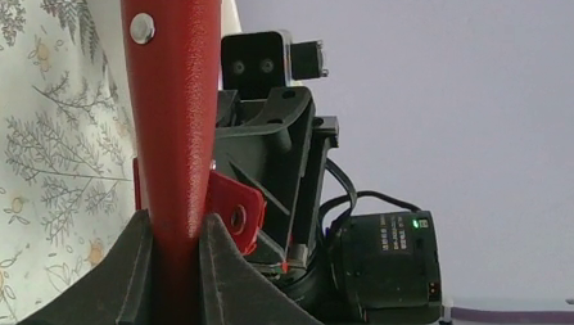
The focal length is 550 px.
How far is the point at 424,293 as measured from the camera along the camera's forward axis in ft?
1.074

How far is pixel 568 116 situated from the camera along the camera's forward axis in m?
0.818

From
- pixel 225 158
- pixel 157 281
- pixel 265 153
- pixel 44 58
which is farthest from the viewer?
pixel 44 58

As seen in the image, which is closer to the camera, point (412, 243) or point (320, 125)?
point (320, 125)

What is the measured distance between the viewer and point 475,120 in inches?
32.80

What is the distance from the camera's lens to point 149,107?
117 millimetres

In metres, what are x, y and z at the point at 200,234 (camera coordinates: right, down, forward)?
(-0.020, 0.016, 0.123)

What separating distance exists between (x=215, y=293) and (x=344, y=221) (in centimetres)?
26.2

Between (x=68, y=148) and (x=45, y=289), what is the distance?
0.285 ft

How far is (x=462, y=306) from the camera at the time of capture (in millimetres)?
391

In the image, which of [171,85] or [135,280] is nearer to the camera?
[135,280]

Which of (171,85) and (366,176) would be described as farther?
(366,176)

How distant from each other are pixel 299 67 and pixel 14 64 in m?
0.166

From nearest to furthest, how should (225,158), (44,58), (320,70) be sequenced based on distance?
(225,158), (44,58), (320,70)

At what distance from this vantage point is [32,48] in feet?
0.957

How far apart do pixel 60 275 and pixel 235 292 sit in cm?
25.0

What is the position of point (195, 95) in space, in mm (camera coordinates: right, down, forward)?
(-20, -15, 121)

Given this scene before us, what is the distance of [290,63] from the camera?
1.122 ft

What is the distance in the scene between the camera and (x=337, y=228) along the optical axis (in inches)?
13.67

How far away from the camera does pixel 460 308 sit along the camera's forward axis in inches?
15.26

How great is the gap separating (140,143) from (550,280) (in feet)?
2.589

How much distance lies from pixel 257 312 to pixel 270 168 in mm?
189

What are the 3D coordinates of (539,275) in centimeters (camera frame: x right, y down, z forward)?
(32.8, 14.9, 79.9)
